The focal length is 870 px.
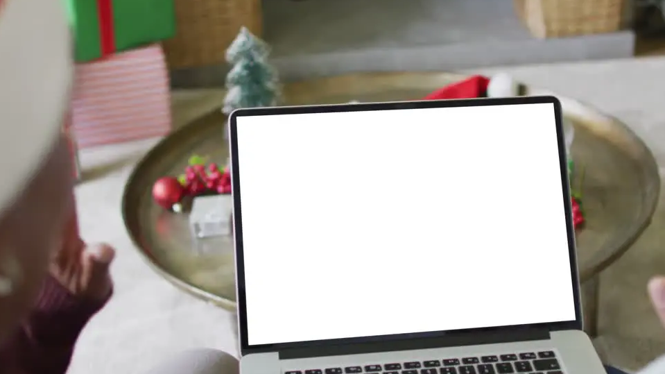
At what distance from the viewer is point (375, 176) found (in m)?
1.03

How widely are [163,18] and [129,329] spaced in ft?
3.62

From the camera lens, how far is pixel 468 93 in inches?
66.6

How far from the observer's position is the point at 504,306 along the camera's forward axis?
99 centimetres

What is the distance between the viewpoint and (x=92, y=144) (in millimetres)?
2611

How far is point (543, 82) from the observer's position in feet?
9.61

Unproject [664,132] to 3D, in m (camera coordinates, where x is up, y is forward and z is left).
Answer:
(0.16, 2.53, -0.98)

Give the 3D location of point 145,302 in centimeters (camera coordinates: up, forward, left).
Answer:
(-26, 196, 41)

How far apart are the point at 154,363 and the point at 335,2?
206 cm

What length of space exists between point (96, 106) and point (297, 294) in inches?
68.7

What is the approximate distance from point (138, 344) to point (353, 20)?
1.84 metres

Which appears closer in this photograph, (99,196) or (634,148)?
(634,148)

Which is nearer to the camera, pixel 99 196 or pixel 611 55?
pixel 99 196

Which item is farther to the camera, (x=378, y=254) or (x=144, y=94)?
(x=144, y=94)

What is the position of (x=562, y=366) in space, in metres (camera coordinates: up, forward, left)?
(-0.19, 0.93, -0.25)

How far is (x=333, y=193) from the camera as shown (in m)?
1.02

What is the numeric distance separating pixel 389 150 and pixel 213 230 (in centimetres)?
58

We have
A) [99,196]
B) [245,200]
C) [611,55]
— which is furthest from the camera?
[611,55]

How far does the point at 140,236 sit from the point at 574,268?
827 millimetres

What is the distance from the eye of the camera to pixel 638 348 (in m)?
1.72

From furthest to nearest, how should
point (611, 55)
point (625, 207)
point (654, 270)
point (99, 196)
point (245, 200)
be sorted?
1. point (611, 55)
2. point (99, 196)
3. point (654, 270)
4. point (625, 207)
5. point (245, 200)

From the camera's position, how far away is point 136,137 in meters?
2.65

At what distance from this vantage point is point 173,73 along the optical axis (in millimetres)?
3005
